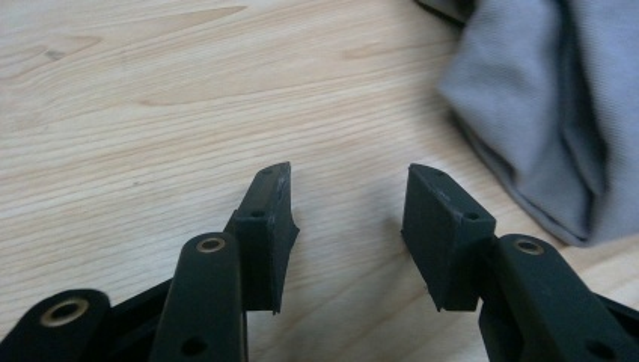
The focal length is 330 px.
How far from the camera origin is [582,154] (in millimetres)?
108

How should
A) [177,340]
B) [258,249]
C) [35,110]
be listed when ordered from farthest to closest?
1. [35,110]
2. [258,249]
3. [177,340]

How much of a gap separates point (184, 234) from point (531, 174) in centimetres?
12.2

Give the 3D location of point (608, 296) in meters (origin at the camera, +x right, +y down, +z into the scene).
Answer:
(0.088, 0.035, 0.099)

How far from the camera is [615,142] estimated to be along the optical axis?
0.096 m

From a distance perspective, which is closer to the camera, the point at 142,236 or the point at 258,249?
the point at 258,249

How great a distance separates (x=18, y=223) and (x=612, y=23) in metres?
0.203

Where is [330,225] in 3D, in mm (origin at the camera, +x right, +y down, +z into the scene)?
(4, 15, 112)

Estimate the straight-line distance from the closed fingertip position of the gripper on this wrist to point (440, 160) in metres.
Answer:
0.041

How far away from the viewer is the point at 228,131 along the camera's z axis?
5.21 inches

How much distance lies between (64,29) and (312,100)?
139 millimetres

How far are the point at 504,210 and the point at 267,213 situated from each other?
0.086m

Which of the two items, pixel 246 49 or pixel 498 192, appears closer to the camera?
pixel 498 192

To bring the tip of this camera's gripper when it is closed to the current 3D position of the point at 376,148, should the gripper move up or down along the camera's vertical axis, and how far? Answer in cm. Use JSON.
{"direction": "up", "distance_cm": 2.0}

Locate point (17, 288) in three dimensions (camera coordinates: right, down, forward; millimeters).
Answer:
(-96, 34, 104)

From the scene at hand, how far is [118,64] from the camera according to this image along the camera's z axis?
15.4 cm

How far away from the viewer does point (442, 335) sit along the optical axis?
0.095 meters

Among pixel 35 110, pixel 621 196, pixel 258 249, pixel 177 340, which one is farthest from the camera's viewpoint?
pixel 35 110

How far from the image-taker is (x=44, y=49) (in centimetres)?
16.0

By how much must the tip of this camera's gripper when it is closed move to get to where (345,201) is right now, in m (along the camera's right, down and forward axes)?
(0.000, 0.000, 0.003)

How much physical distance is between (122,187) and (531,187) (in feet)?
0.484

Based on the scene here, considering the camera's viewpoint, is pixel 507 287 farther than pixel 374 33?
No

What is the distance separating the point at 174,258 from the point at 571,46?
0.147m

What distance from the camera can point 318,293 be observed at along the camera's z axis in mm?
101

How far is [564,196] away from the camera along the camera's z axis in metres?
0.111

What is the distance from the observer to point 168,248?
109mm

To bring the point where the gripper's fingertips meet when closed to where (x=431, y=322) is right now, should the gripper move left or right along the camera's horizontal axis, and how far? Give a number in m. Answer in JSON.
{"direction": "right", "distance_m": 0.024}
